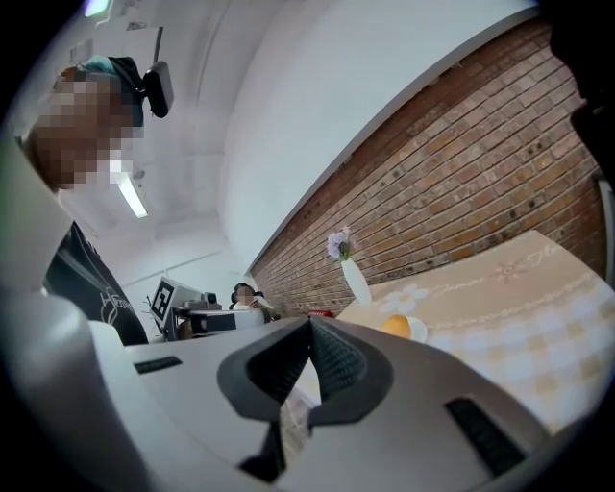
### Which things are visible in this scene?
The scene includes a dark gripper, a white vase with a purple flower, a round orange object, a checked tablecloth, a brick wall, a ceiling light and people with blurred faces.

### Camera distance of point (444, 258)?
546 mm

### Point (250, 246) nearer to the lens than point (404, 185)?
nope

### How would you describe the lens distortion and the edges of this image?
The image has strong fisheye distortion, with darkened corners around a rounded field of view.

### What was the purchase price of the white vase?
The photo cannot show its price.

### Can you tell if the food @ (396, 326) is more than 200 mm away from the camera?
yep

### Would you say point (442, 283) or point (283, 311) is farther from the camera?
point (283, 311)

